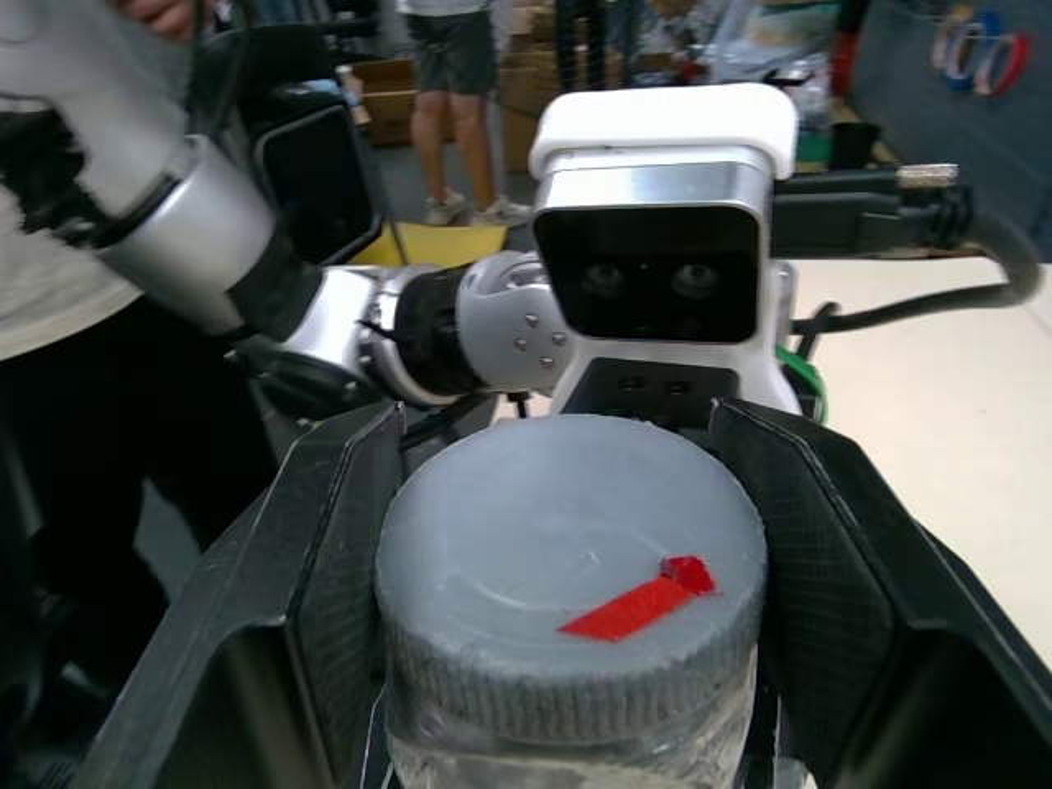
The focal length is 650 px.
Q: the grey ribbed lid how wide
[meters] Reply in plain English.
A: The grey ribbed lid is approximately 0.042 meters in width.
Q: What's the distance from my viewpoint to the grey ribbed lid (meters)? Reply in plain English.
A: The camera's distance to the grey ribbed lid comes out to 0.074 meters.
